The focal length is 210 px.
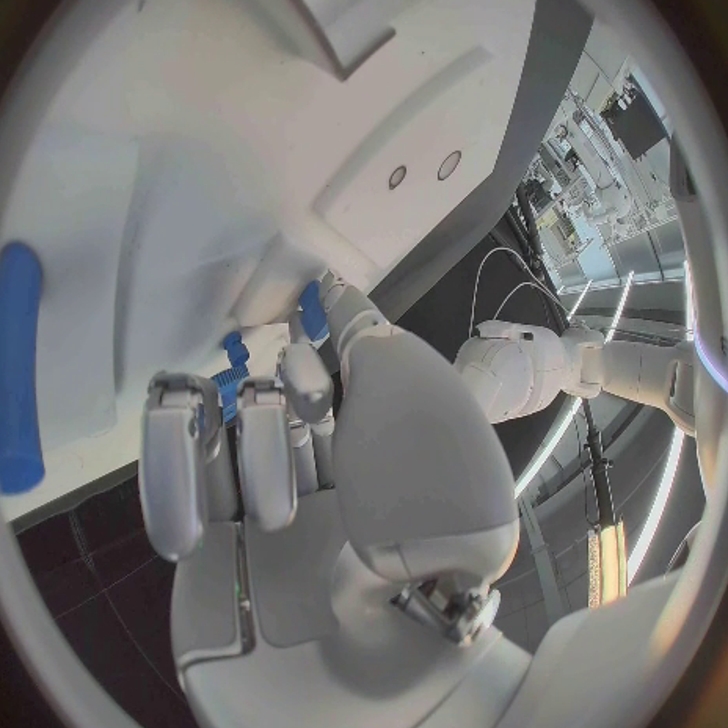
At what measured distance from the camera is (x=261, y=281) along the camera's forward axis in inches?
3.86

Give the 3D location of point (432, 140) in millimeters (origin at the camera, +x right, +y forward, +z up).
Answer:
(37, 84, 93)

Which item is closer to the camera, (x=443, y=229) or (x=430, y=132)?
(x=430, y=132)

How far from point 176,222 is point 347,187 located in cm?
7.1

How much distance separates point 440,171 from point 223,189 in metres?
0.129

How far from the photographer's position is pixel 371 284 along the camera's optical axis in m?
0.223

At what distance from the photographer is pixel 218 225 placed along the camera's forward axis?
2.40 inches

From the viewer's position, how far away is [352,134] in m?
0.068

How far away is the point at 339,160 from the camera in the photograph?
0.249ft

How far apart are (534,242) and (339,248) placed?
648 mm

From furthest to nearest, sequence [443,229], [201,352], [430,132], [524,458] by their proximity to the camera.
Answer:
[524,458] → [443,229] → [201,352] → [430,132]

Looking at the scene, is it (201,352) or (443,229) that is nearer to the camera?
(201,352)

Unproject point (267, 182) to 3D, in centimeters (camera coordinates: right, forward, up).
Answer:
(-3.5, 6.3, 5.4)

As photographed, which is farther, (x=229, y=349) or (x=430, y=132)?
(x=229, y=349)

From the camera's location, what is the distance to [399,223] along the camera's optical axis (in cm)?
14.3

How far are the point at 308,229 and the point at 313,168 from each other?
1.16 inches

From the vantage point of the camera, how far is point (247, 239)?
77mm

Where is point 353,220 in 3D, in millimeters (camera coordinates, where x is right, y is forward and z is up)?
(-5, 106, 63)

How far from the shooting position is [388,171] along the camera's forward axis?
0.292ft

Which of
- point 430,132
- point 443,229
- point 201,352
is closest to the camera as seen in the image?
point 430,132

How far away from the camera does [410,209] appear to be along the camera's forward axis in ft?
0.444

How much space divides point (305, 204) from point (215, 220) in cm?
4.1

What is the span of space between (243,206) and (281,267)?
0.037 metres
